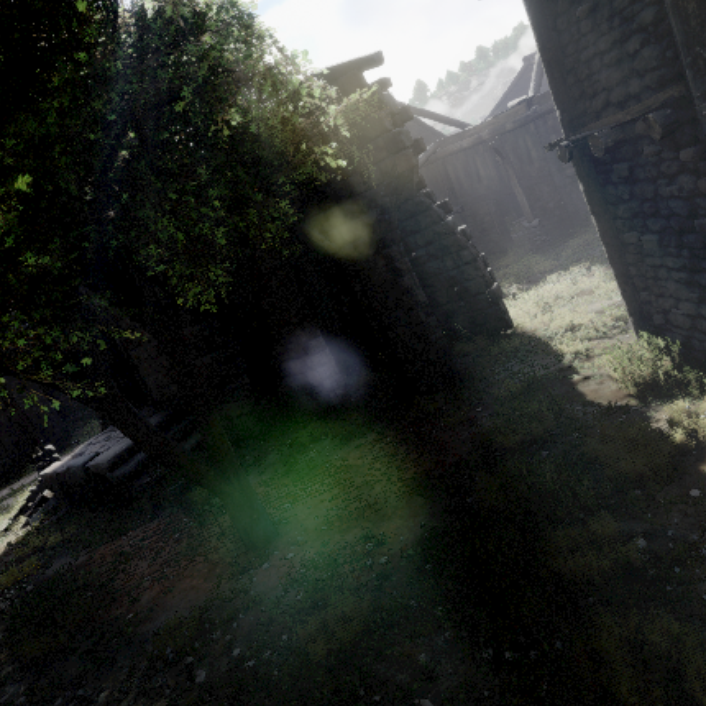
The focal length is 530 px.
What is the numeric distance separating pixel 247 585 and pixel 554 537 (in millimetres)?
3983

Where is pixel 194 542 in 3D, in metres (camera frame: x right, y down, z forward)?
(-2.63, 3.06, 9.01)

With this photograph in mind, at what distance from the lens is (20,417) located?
15420mm

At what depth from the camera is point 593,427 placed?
7179 millimetres

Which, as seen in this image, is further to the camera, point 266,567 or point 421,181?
point 421,181

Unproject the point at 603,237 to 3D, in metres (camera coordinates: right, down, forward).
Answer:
(3.87, -1.83, 8.13)

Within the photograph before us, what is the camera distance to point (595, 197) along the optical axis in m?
7.88

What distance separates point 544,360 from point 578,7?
248 inches

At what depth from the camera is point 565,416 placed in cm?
805

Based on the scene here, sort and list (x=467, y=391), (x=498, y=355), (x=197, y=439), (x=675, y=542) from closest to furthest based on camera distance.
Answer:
(x=675, y=542) → (x=467, y=391) → (x=498, y=355) → (x=197, y=439)

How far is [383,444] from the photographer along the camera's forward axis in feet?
32.2

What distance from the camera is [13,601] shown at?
30.5 ft

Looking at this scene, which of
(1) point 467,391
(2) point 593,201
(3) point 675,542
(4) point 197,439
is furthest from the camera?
(4) point 197,439

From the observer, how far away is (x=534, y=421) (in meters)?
7.81

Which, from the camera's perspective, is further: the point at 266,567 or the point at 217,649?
the point at 266,567

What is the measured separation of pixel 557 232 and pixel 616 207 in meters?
15.4

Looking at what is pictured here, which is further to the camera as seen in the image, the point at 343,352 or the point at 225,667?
the point at 343,352

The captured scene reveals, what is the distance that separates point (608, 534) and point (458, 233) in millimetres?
8892

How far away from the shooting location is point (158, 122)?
191 inches

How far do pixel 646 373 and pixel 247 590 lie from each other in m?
6.25

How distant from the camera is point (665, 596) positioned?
4.76 meters

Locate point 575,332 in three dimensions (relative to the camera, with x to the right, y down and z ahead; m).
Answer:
(4.96, -0.53, 11.99)

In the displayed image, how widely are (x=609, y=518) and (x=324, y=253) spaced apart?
10912 mm
